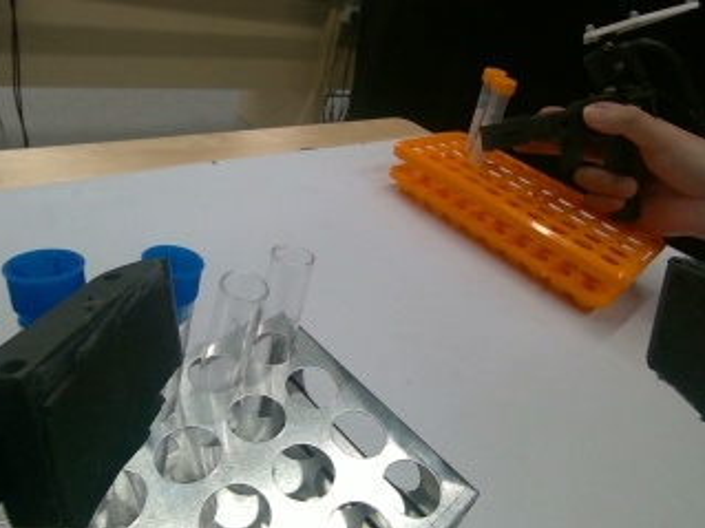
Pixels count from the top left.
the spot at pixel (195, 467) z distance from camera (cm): 14
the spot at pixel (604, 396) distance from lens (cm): 31
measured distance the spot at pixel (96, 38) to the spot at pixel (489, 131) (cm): 134
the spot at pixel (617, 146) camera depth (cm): 40
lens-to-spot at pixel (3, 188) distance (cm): 34
